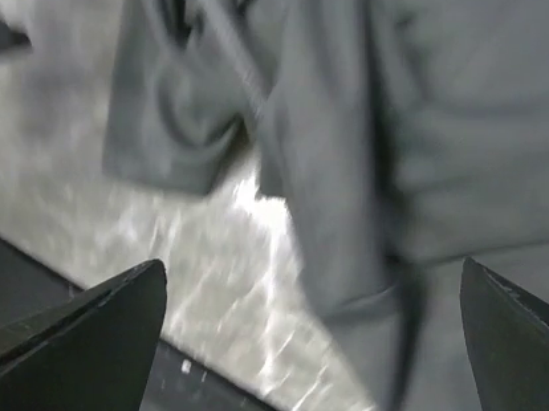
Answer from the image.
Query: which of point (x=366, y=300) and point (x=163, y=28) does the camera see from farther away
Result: Point (x=163, y=28)
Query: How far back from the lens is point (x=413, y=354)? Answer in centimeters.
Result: 22.5 cm
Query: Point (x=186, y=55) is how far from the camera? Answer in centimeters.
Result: 25.9 cm
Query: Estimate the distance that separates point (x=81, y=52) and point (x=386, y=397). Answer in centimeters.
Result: 27.4 cm
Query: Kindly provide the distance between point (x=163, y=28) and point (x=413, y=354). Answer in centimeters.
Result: 19.2 cm
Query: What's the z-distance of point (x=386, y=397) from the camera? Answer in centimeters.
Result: 23.1 cm
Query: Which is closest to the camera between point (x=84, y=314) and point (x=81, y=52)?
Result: Point (x=84, y=314)
